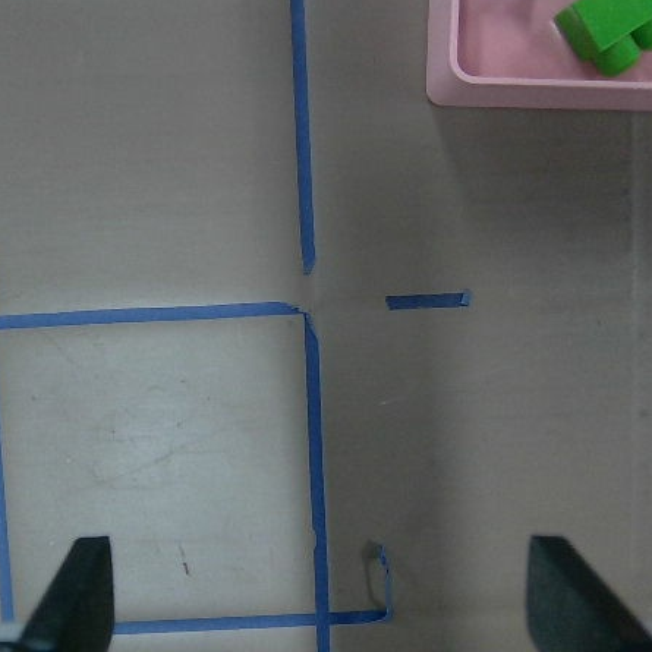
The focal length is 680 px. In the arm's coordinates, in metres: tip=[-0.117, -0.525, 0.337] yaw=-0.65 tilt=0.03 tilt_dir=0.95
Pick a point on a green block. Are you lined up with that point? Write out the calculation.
Green block: at (620, 10)
Going straight down, the gripper lands at: (289, 347)
Error right in the image ~ 0.221 m
Error up in the image ~ 0.227 m
Image right, in the arm's axes = (cos(yaw), sin(yaw)) = (cos(-0.65), sin(-0.65)) = (0.796, -0.605)
Image up, in the arm's axes = (-sin(yaw), cos(yaw)) = (0.605, 0.796)
Move = error right * image right + error up * image up = 0.221 * (0.796, -0.605) + 0.227 * (0.605, 0.796) = (0.313, 0.047) m
Goal = tip + move = (-0.117, -0.525) + (0.313, 0.047) = (0.196, -0.478) m
Distance to move = sqrt(0.313**2 + 0.047**2) = 0.317 m
Lined up (within 0.02 m)? 0.317 >= 0.02, so no
